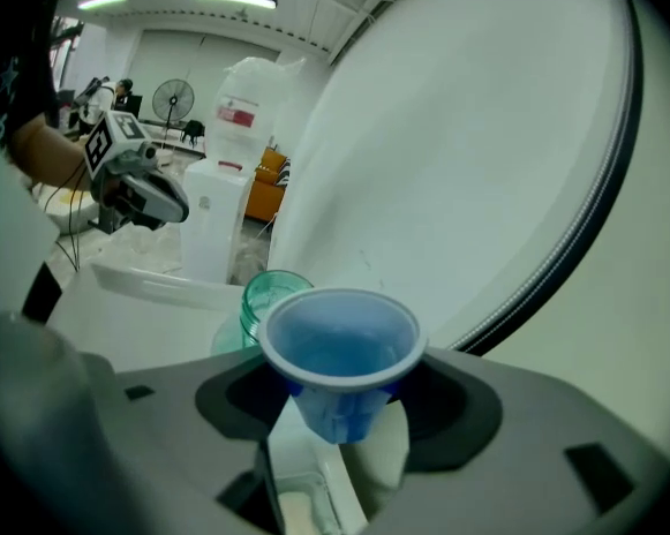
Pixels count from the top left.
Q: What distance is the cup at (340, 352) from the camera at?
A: around 4.1 in
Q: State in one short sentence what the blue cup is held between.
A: The blue cup is held between the jaws of the gripper.
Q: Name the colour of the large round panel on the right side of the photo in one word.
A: White
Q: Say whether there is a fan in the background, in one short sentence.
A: Yes, there is a fan in the background.
